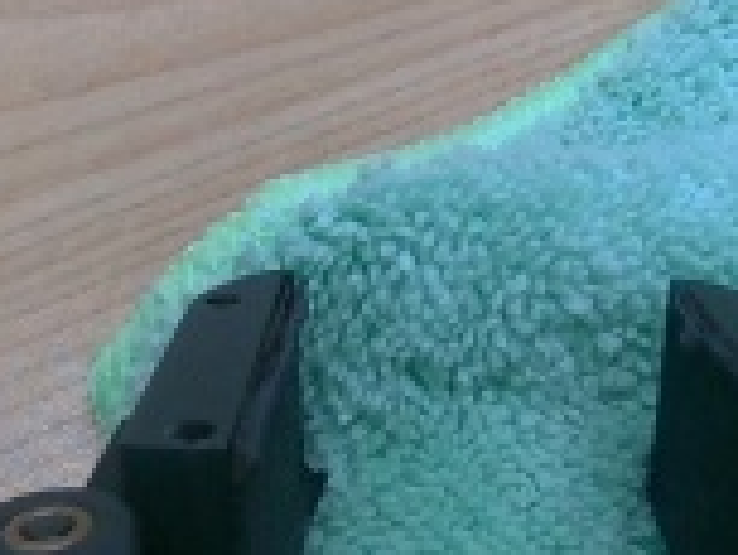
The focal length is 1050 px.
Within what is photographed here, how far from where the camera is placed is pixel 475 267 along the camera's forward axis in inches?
4.00

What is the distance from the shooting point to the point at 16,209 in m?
0.12

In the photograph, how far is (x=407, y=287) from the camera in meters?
0.10

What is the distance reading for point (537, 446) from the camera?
9.9 cm

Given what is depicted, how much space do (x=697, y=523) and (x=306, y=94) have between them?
72 millimetres

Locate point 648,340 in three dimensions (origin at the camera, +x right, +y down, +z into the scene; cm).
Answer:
(2.8, 0.6, 10.2)

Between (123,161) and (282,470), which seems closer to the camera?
(282,470)

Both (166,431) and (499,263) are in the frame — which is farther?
(499,263)

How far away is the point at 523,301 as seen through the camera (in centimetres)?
10.1

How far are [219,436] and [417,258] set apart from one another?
0.03 meters

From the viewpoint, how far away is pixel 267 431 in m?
0.08

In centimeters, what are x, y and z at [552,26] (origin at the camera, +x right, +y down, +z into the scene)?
(2.4, -3.2, 13.9)

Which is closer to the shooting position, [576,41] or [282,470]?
[282,470]

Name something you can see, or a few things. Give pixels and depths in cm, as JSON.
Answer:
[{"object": "cloth", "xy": [489, 349], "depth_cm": 10.1}]

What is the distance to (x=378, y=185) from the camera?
4.11 inches

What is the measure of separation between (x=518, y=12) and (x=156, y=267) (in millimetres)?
59

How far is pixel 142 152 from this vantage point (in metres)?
0.13

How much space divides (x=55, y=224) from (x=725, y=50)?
0.269 feet
